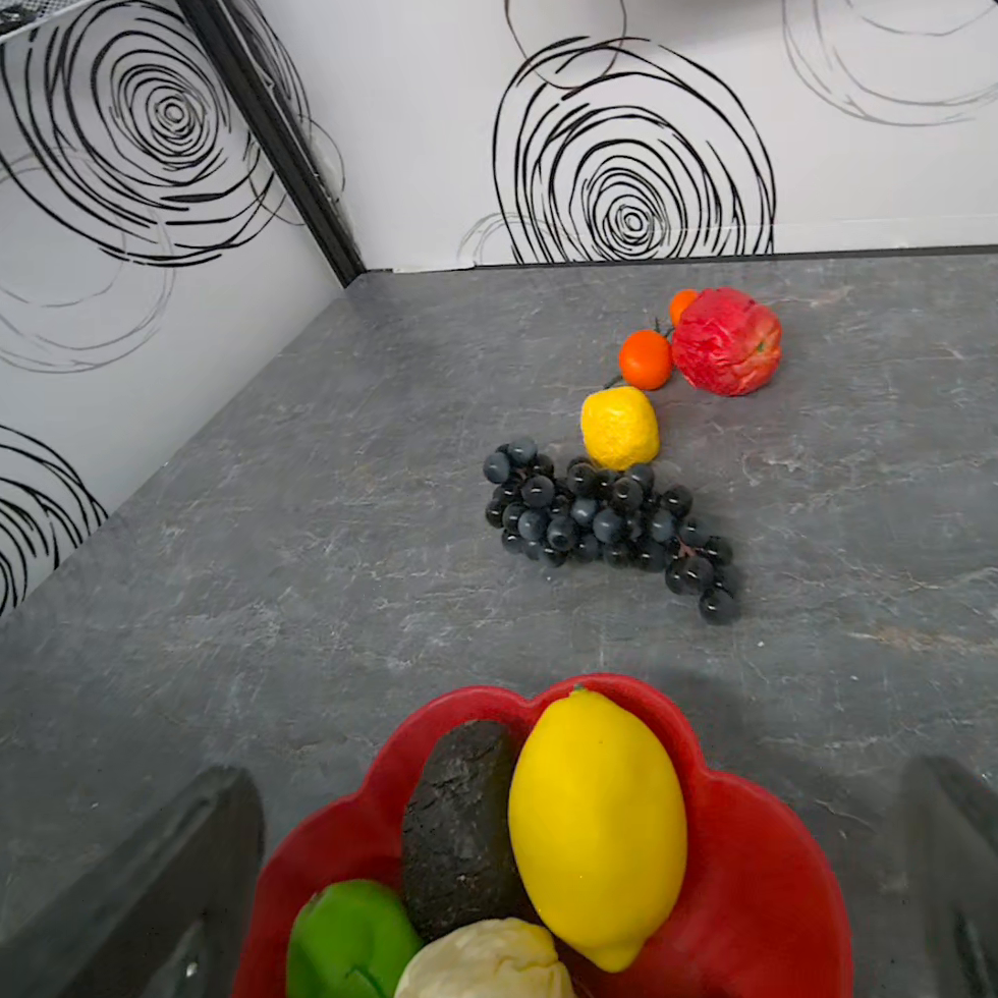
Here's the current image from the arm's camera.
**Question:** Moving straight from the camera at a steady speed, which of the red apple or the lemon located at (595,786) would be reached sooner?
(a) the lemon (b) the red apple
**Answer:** a

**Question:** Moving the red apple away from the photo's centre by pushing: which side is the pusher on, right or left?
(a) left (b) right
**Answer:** a

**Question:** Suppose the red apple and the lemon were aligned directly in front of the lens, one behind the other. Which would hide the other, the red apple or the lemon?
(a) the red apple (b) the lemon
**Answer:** b

